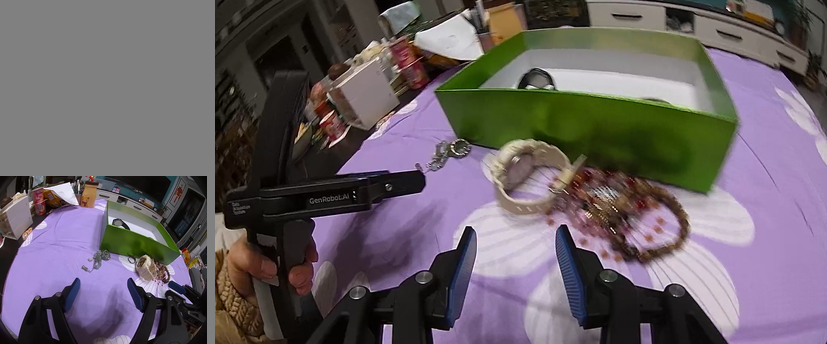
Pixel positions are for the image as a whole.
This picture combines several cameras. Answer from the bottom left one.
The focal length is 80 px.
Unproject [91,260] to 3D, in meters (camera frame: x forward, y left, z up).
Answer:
(0.166, 0.024, -0.005)

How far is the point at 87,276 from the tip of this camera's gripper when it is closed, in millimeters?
34

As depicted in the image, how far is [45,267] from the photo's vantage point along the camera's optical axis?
0.129 meters

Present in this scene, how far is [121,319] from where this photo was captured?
112 mm

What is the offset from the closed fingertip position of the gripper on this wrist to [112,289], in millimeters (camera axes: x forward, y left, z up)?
(13, -17, -25)

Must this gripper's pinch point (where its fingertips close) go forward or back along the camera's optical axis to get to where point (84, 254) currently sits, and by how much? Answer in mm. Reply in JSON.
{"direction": "forward", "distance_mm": 41}

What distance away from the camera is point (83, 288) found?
0.130 metres

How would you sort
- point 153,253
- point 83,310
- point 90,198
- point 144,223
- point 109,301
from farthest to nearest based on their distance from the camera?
point 144,223 → point 90,198 → point 153,253 → point 109,301 → point 83,310

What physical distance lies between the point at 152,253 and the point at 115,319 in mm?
183

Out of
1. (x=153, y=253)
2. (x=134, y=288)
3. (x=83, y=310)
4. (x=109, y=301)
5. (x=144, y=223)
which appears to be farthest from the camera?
(x=144, y=223)

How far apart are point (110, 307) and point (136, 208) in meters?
2.070

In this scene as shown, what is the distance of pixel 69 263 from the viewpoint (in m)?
0.150

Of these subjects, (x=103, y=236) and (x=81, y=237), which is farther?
(x=81, y=237)

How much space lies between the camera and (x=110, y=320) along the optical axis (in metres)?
0.107

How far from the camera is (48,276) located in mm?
122

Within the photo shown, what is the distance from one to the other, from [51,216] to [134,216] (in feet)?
1.107

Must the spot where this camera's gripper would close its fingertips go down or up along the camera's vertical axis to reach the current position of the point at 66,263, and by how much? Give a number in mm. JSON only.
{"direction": "up", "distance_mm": 24}

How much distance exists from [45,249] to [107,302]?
17.7cm

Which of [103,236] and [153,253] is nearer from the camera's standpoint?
[103,236]

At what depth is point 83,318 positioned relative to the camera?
0.100 meters

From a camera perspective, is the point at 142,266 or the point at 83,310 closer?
the point at 83,310

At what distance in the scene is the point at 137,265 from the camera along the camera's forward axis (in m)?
0.180

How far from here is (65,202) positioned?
0.276 m

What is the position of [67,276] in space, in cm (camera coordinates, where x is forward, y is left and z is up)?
(13.4, 6.6, -3.4)

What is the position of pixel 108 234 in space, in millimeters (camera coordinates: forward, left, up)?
(149, -9, 45)

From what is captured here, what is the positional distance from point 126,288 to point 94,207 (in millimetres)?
375

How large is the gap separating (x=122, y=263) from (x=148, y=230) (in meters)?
0.282
